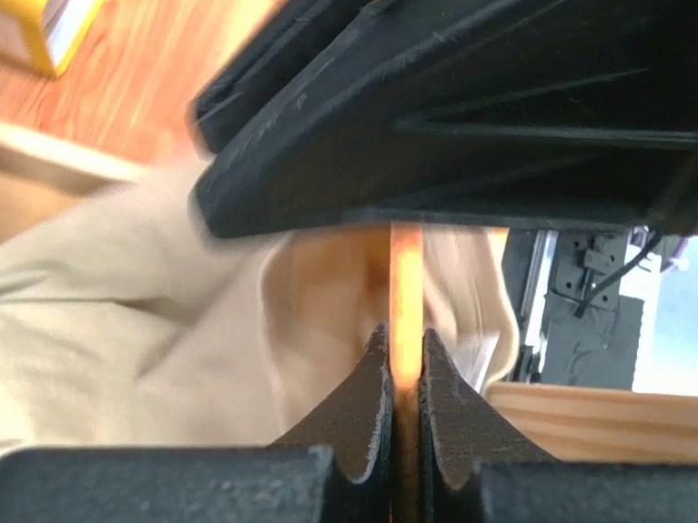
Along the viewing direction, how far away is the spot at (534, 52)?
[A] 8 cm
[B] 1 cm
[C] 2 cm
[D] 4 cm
A
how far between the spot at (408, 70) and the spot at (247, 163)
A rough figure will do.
3 cm
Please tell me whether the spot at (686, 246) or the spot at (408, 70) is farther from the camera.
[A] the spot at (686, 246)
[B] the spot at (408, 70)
A
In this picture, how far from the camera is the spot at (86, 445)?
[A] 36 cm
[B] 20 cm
A
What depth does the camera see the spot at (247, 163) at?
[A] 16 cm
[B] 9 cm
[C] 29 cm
B
